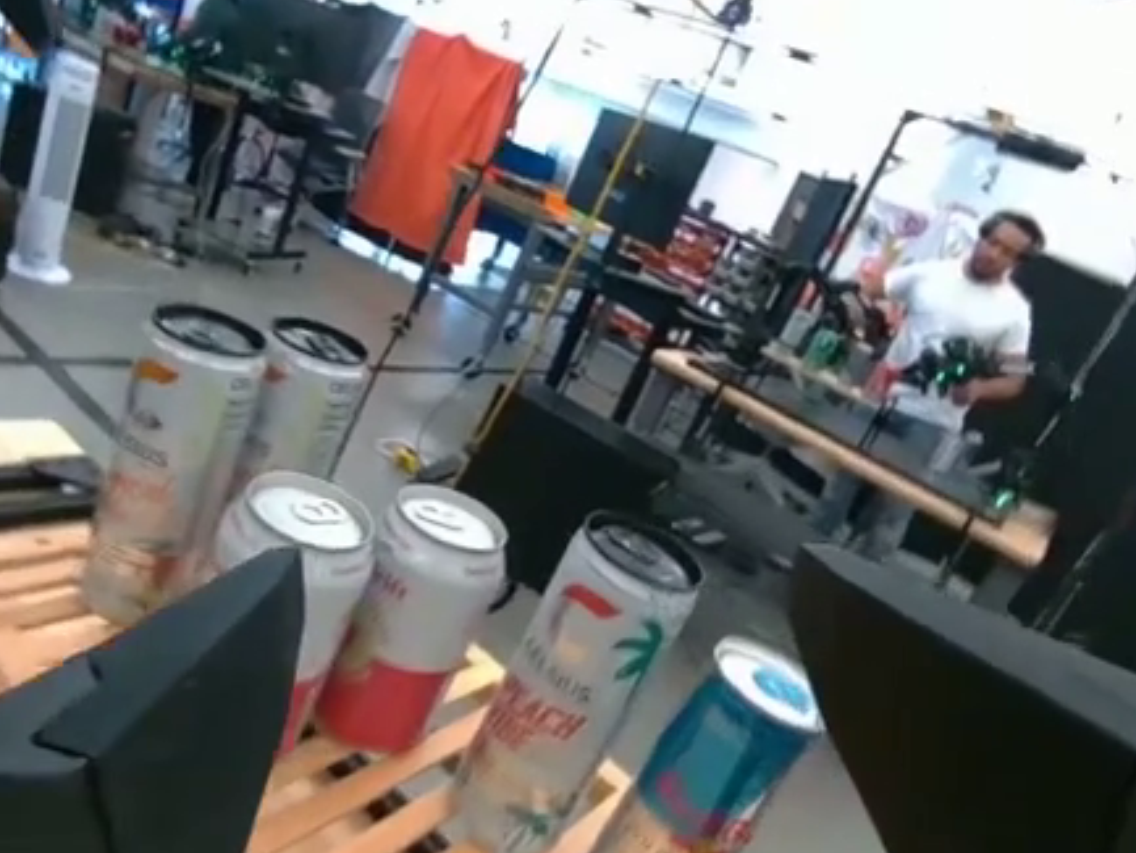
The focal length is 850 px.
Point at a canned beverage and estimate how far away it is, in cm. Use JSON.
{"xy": [615, 610], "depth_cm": 33.9}
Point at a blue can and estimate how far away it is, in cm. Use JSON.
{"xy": [735, 738], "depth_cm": 33.5}
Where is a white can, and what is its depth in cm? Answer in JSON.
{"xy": [316, 358], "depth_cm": 43.1}
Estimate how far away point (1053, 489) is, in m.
4.025
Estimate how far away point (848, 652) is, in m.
0.093
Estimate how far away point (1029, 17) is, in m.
4.191
